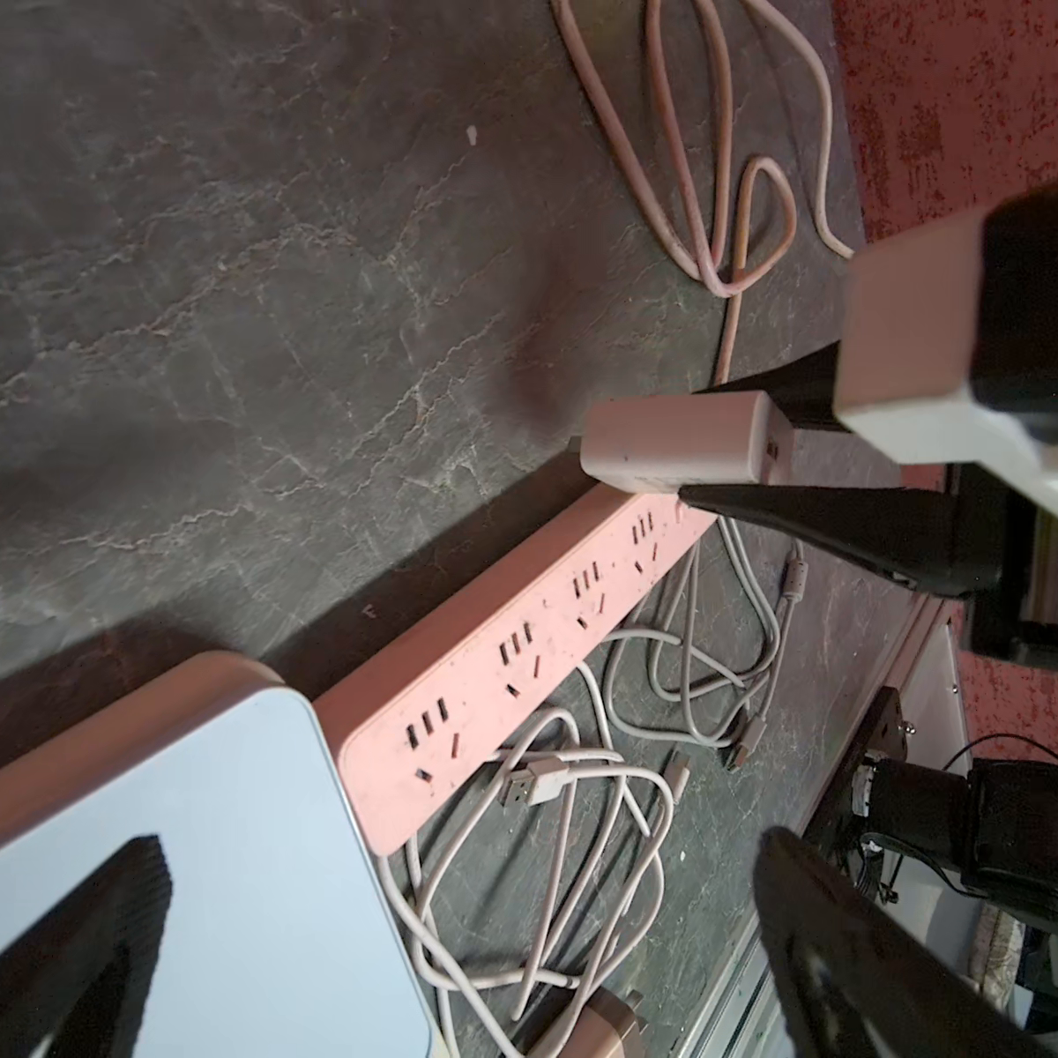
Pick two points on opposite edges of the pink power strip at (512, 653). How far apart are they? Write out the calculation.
Physical size ≈ 5.0 cm
Edge pixels: (453, 596), (551, 691)
Apparent size = √((551 - 453)² + (691 - 596)²) = 136 px
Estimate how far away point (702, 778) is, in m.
0.339
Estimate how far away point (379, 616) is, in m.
0.208
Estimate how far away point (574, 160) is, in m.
0.279
